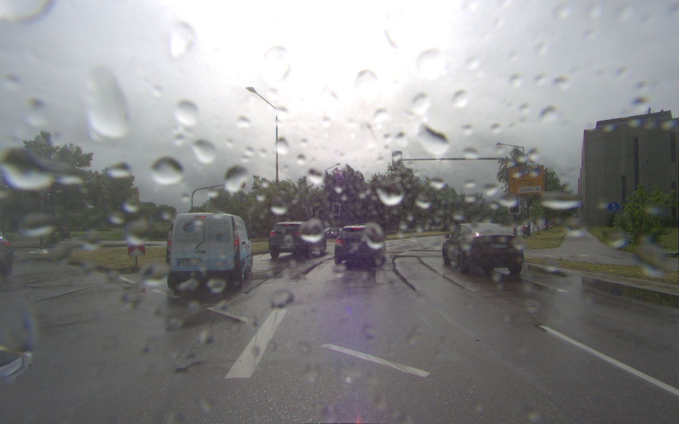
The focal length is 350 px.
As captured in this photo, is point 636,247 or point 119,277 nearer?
point 119,277

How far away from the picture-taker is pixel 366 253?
41.7 ft

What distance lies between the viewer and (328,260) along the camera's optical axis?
14896 millimetres

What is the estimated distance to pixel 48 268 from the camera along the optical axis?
11.8 metres

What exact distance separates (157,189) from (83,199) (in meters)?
32.1

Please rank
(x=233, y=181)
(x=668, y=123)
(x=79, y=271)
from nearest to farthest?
(x=79, y=271) → (x=233, y=181) → (x=668, y=123)

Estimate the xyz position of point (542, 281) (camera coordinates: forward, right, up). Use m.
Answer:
(9.65, 5.62, -1.70)

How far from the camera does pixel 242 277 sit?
27.5 feet

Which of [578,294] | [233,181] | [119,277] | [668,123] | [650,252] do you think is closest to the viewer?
[578,294]

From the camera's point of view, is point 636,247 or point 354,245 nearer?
point 354,245

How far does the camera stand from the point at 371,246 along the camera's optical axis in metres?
12.8

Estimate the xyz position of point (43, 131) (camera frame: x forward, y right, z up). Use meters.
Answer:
(33.02, -28.19, 7.93)

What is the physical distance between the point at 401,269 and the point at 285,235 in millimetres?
5804

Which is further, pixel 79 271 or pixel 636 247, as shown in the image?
pixel 636 247

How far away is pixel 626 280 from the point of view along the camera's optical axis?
9844 millimetres

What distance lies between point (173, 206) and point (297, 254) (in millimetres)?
7335

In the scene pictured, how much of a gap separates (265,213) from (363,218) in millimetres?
27014

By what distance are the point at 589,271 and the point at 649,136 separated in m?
94.7

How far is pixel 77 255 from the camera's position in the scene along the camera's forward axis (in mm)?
14967

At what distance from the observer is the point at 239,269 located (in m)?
8.30

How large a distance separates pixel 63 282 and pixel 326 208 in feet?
151

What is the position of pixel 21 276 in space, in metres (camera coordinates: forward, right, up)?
(9.72, -8.91, -1.56)

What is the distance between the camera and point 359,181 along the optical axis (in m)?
54.8
